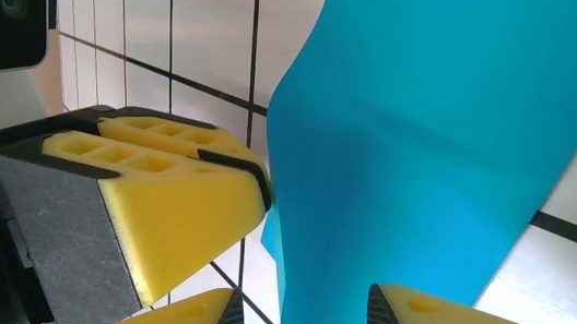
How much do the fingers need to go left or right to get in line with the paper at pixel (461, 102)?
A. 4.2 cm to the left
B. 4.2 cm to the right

B

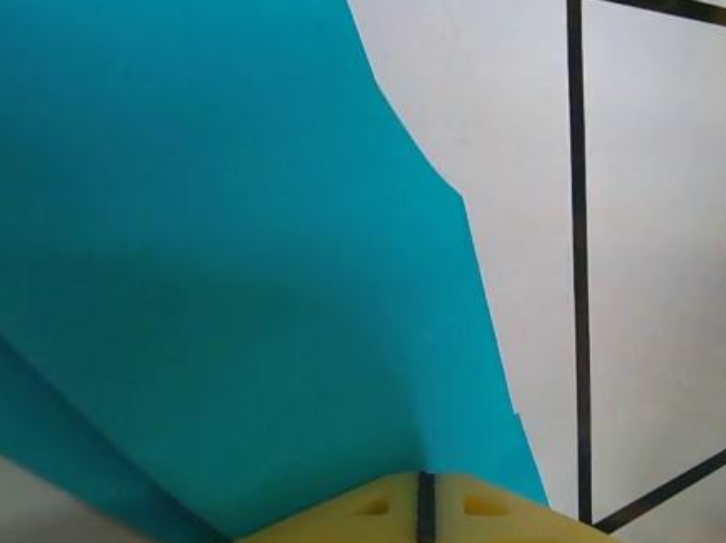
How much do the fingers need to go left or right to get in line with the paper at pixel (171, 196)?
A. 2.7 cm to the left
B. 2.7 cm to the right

A

